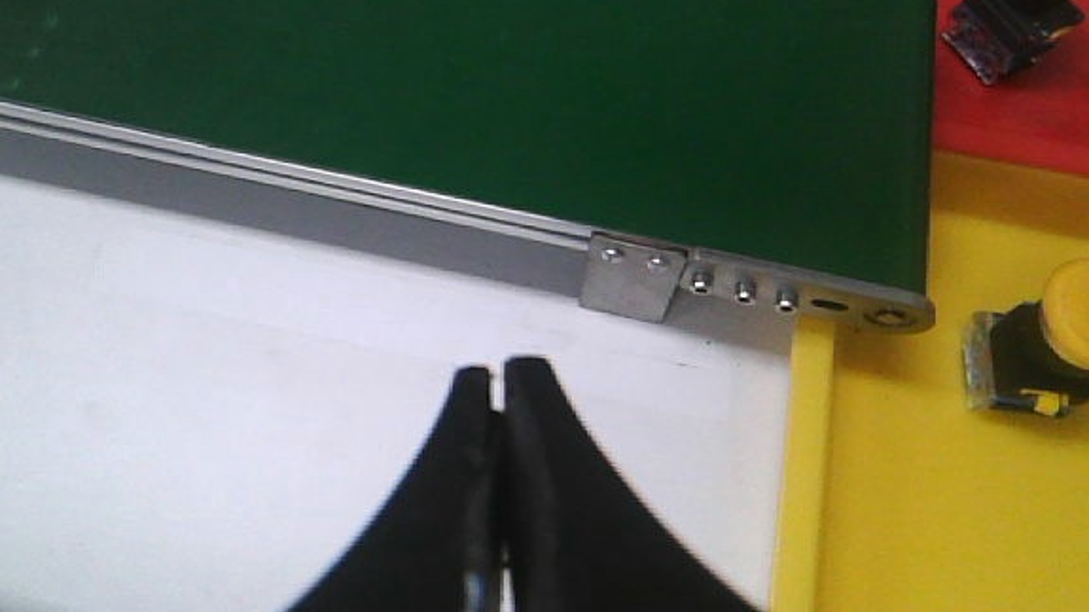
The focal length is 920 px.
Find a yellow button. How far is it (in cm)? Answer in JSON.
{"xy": [1074, 296], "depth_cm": 29.1}
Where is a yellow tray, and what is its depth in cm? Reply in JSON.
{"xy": [944, 525], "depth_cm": 33.0}
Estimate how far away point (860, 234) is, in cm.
31.1
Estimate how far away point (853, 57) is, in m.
0.343
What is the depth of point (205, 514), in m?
0.344
